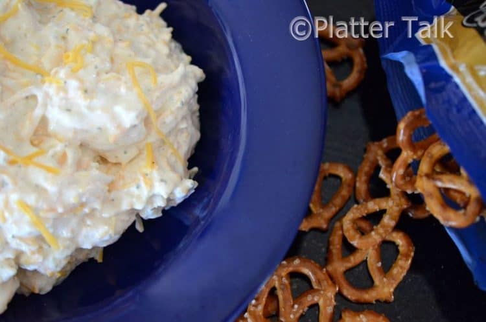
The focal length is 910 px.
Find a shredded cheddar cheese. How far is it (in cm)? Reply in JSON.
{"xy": [148, 104], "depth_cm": 42.5}
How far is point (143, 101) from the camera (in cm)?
42.4
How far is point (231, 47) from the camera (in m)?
0.448
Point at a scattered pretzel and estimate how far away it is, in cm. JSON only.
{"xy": [372, 264], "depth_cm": 47.8}
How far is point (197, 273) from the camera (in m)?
0.435
